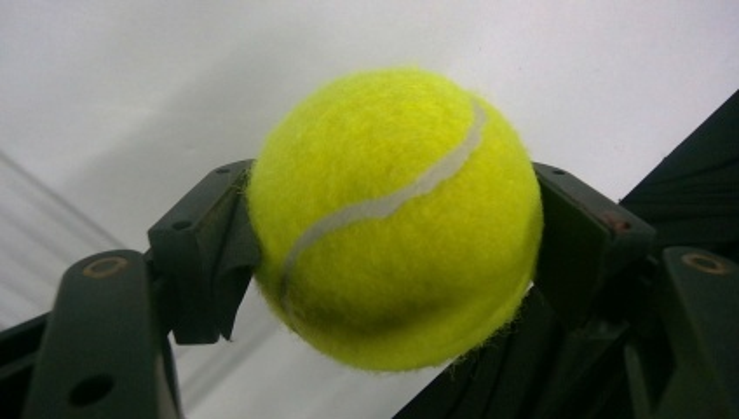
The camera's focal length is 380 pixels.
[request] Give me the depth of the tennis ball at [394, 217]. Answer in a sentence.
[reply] The tennis ball at [394, 217] sits about 7.6 centimetres away.
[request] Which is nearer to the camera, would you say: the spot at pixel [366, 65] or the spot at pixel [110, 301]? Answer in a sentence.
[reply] The spot at pixel [110, 301] is closest.
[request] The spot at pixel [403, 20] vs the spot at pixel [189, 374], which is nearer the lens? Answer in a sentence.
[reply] The nearer one is the spot at pixel [189, 374].
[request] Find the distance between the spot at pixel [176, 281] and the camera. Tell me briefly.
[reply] About 7.6 centimetres from the camera.
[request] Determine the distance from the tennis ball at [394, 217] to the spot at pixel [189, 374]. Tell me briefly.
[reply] Around 12.2 centimetres.
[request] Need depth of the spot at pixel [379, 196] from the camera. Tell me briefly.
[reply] About 7.6 centimetres.
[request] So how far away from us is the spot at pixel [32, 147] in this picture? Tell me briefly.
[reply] 13.1 centimetres, roughly.
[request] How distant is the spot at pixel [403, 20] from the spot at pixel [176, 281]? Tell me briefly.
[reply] ~16.4 centimetres
